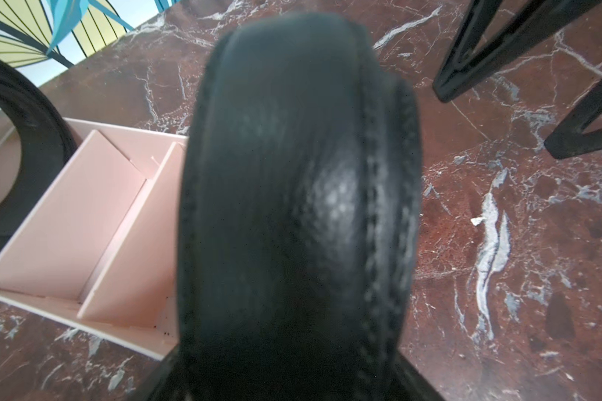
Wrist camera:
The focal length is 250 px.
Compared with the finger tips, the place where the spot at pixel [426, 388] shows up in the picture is lower.
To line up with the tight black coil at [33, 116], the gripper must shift left.
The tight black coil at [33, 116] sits 179 mm from the camera.
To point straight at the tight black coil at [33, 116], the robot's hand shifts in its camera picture up.
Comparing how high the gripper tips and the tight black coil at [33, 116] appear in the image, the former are lower.
